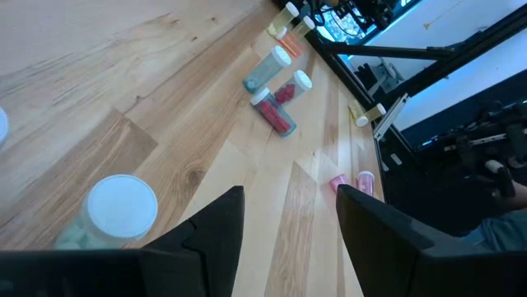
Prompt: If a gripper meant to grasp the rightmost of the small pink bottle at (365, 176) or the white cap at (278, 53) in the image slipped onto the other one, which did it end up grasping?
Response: the white cap

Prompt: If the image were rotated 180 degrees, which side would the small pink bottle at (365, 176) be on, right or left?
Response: left

